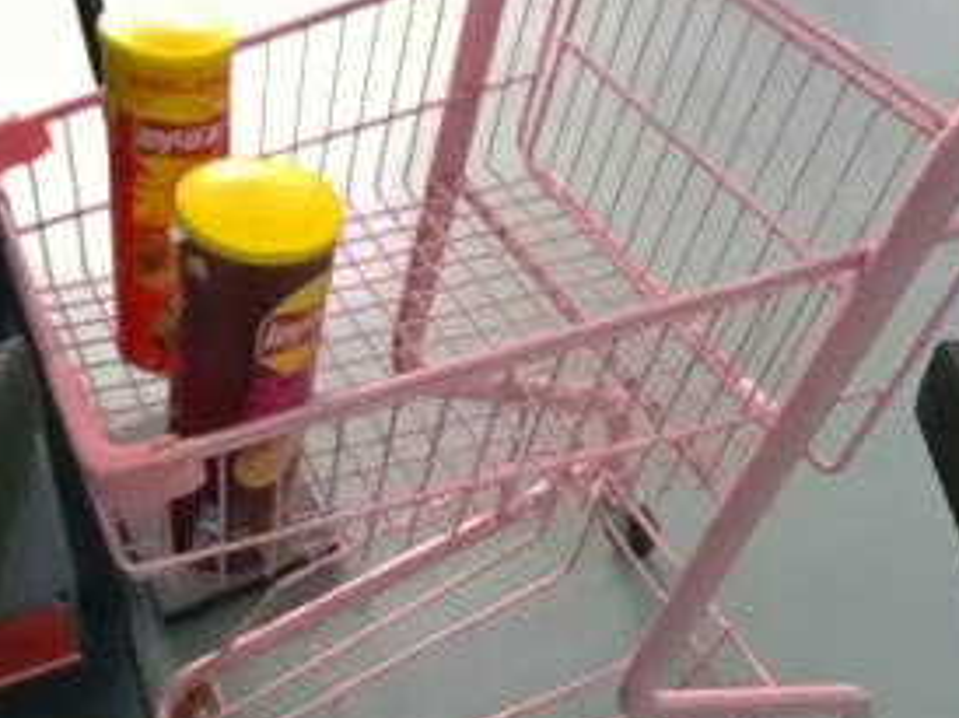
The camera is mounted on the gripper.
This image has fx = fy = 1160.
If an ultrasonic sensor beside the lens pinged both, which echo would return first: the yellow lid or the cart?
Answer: the yellow lid
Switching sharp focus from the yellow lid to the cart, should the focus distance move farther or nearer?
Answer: farther
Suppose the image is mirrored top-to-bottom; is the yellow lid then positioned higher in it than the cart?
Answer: no
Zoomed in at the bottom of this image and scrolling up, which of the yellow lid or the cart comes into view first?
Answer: the cart
